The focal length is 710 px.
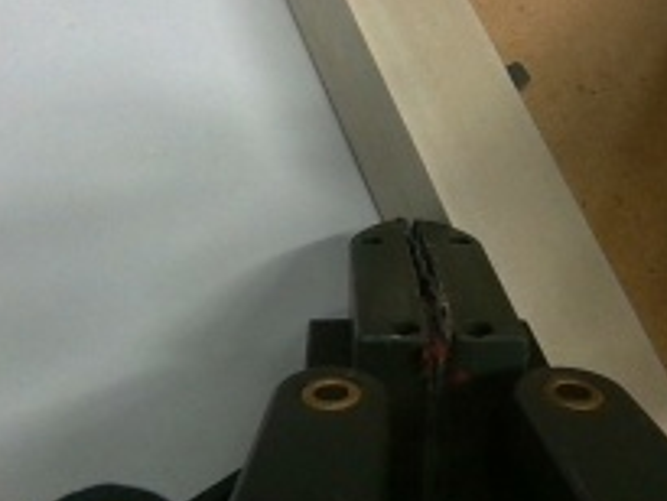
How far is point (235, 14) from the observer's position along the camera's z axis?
154 millimetres

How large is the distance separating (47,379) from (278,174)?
5.8cm

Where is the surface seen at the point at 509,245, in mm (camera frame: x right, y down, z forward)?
(28, -1, 112)

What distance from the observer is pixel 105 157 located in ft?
0.434

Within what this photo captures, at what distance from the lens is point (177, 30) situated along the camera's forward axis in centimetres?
14.8

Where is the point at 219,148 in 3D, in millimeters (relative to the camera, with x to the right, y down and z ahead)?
(-22, -20, 141)

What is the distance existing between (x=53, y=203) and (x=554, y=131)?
10.6 centimetres

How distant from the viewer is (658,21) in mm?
179

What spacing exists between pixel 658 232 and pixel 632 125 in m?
0.028

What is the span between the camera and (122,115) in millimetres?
136

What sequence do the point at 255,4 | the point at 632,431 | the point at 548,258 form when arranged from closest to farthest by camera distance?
the point at 632,431
the point at 548,258
the point at 255,4

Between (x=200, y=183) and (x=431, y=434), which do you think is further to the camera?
(x=200, y=183)

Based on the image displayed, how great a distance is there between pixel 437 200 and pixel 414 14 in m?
0.036

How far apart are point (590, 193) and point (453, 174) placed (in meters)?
0.056

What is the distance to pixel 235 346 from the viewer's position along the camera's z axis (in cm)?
12.8

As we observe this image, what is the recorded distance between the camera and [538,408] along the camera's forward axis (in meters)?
0.069

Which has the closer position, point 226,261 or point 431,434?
point 431,434

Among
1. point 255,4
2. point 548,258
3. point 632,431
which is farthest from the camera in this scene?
point 255,4

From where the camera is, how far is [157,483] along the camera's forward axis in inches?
4.59

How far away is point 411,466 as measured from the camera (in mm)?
80

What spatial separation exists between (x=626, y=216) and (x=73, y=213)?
0.115 meters

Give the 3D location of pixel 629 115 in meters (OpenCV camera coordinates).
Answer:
(0.070, -0.032, 0.166)

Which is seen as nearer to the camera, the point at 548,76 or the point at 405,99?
the point at 405,99
